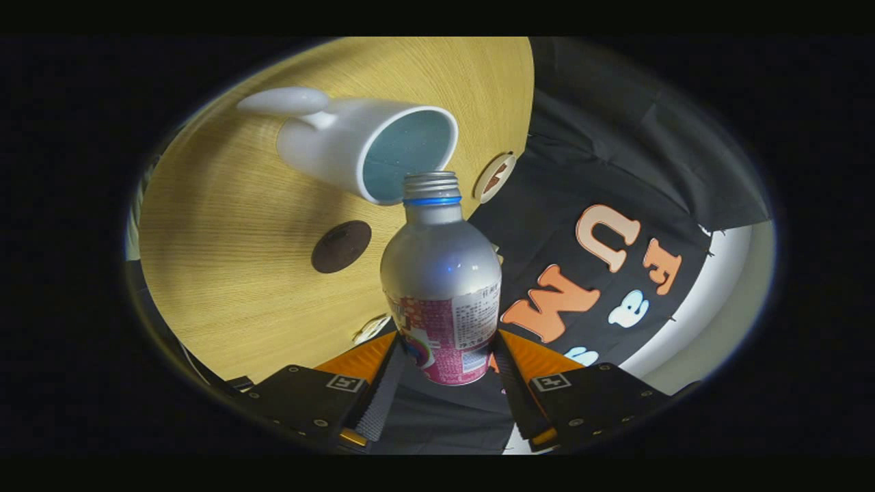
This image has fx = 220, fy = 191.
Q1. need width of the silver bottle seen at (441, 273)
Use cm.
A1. roughly 6.3 centimeters

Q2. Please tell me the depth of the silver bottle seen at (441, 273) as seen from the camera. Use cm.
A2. roughly 9.8 centimeters

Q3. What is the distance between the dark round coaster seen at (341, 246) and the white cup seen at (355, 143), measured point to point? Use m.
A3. roughly 0.219 meters

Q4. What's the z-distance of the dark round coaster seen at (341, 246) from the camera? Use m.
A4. roughly 0.284 meters

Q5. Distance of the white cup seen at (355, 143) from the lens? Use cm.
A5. roughly 9.7 centimeters

